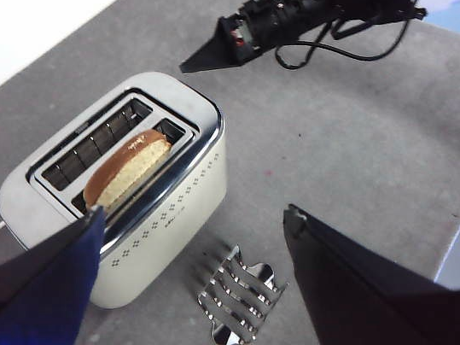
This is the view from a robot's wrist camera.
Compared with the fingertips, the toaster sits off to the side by 3.3 cm to the left.
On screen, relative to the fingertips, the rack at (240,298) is lower.
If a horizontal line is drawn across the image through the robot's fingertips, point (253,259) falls below it.
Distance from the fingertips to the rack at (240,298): 41.0 cm.
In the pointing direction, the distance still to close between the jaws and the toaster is 25.0 cm.
